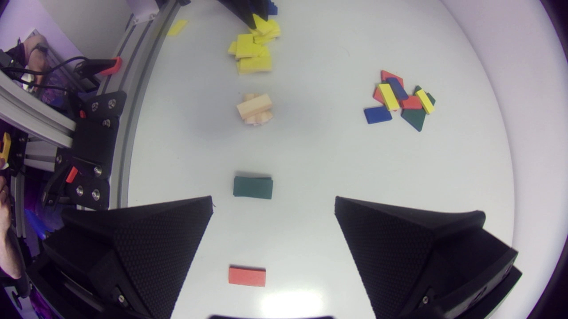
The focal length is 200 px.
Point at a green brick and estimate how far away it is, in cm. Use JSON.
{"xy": [251, 187], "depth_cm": 21.6}
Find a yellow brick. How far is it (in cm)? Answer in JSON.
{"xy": [391, 103], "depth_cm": 25.2}
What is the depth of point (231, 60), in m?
0.270
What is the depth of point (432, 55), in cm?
31.2
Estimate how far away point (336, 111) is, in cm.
25.6
